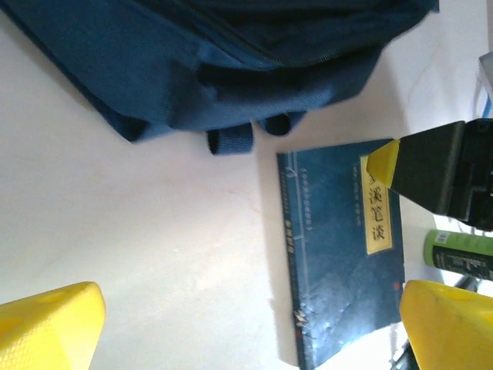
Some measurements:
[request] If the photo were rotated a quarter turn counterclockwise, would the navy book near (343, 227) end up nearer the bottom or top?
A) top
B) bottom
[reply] A
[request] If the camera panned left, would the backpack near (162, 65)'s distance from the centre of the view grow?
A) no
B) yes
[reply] A
